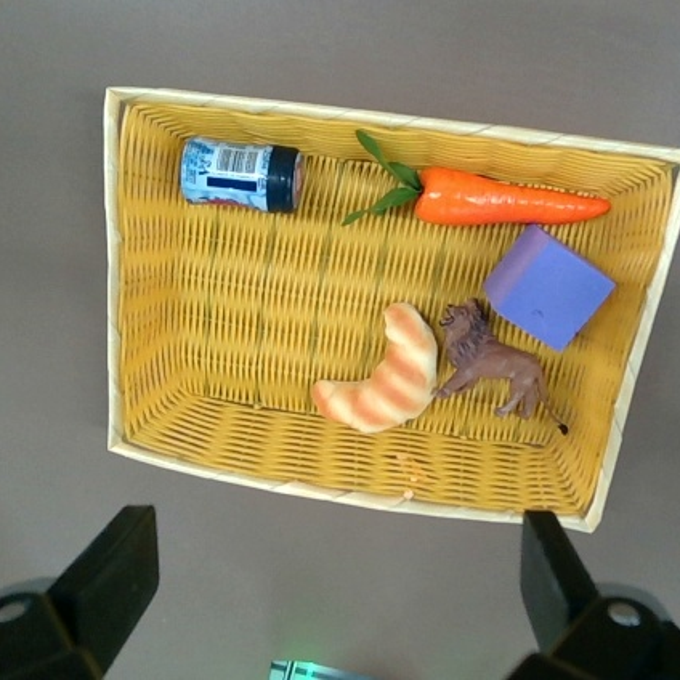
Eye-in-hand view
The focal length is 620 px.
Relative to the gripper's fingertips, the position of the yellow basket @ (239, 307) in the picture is higher.
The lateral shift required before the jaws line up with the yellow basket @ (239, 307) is 11 cm left.
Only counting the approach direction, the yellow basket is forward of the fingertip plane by 35 cm.
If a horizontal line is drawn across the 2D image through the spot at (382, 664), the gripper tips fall above it.
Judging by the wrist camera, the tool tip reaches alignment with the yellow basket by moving up.
